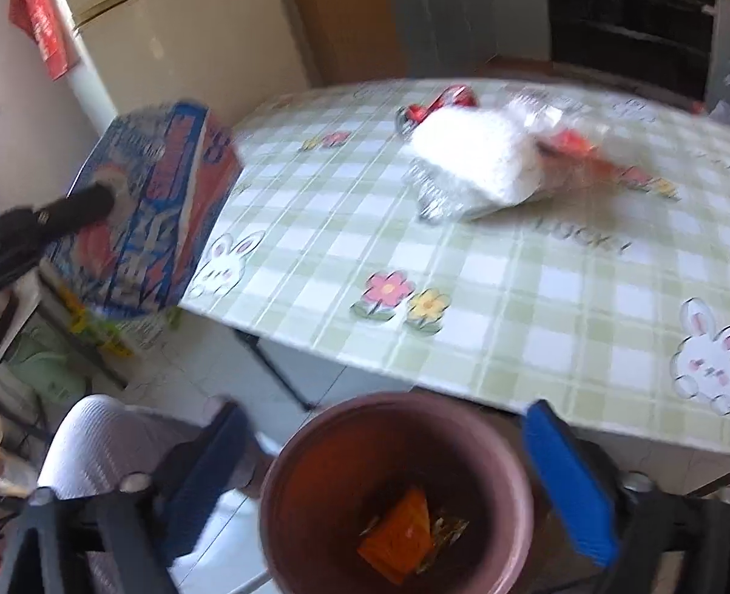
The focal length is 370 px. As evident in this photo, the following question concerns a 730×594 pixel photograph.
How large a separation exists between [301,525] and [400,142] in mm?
494

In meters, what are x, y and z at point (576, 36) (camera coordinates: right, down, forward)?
(1.085, -1.392, 1.379)

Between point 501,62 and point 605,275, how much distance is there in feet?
6.802

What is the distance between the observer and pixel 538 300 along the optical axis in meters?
0.270

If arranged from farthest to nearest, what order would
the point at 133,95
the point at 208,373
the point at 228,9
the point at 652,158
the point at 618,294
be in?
the point at 208,373 > the point at 228,9 > the point at 133,95 > the point at 652,158 > the point at 618,294

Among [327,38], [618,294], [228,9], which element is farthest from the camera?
[327,38]

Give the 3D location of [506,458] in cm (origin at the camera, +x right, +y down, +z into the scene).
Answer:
(12.7, 14.7, 29.9)

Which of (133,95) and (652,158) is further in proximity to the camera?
(133,95)

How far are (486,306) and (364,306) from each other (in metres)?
0.099

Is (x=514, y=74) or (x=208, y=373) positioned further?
(x=514, y=74)

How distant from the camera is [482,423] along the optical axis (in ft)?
1.081

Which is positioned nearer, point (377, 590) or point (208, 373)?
point (377, 590)

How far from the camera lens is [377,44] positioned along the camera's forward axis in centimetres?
91.7

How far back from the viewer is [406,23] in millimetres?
1100

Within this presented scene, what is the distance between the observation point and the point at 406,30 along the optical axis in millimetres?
1118

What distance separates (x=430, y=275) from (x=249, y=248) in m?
0.209

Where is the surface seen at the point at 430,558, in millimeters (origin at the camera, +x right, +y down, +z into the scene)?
(88, 372, 432)

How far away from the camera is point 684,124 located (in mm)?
382

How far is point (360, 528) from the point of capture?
0.483 m

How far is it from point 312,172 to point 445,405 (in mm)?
330

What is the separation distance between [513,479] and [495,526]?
147 mm

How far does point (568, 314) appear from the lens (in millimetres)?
254

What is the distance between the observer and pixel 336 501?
440 millimetres
